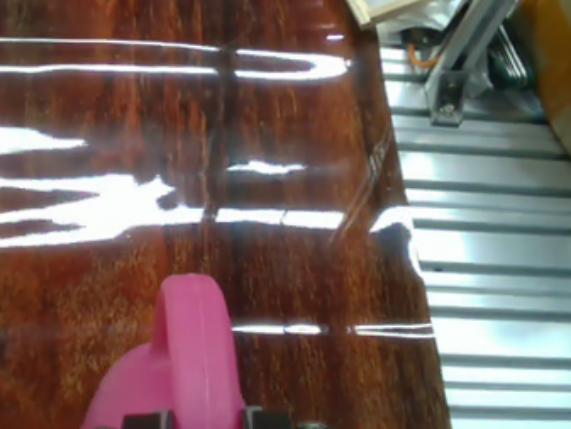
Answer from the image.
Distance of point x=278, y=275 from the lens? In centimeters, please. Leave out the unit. 61
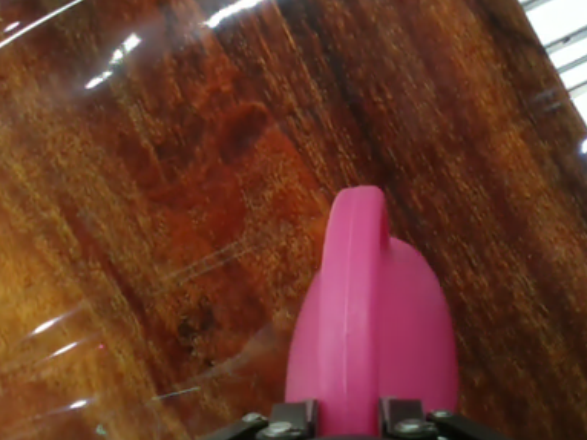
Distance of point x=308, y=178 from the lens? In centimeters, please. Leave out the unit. 55
